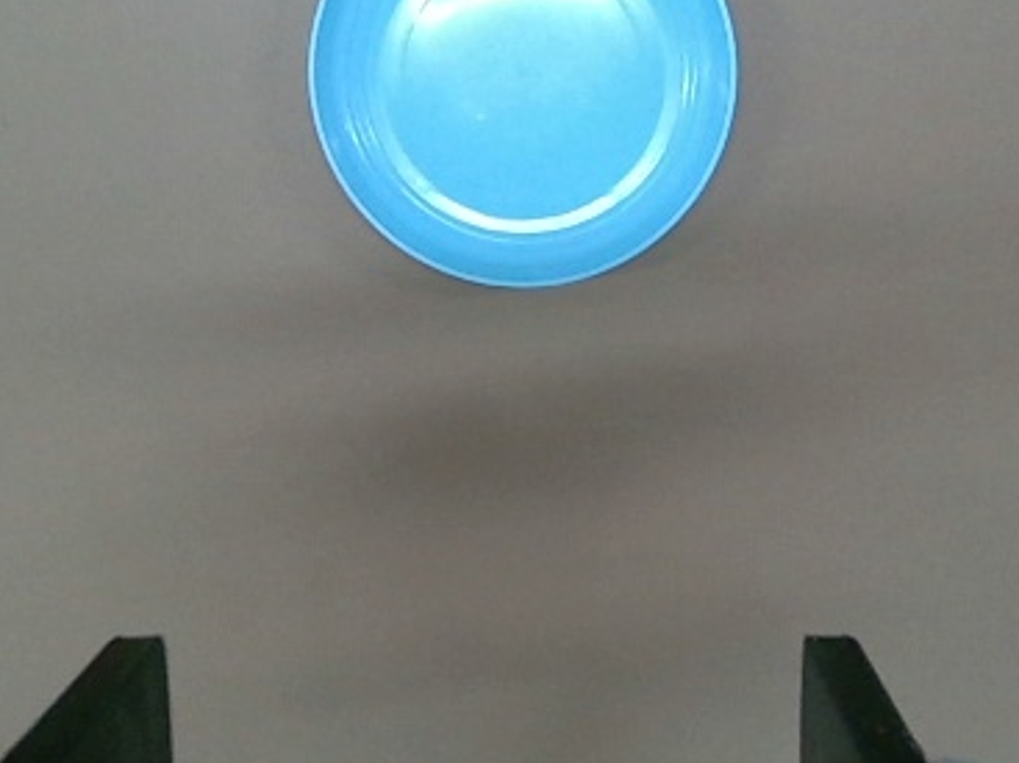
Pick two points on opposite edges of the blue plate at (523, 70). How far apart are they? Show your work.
Actual size ≈ 19.8 cm
Opposite edges: (309, 72), (737, 72)
Size in the image = 737 - 309 = 428 px
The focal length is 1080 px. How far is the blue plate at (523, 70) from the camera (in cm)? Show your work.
Distance = focal length * actual size / size in the image = 1080 * 19.8 / 428 = 50.0 cm
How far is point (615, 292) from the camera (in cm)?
54.1
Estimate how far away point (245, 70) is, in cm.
51.4
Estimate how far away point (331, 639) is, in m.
0.570
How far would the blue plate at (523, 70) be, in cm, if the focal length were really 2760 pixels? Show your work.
Distance = focal length * actual size / size in the image = 2760 * 19.8 / 428 = 127.7 cm
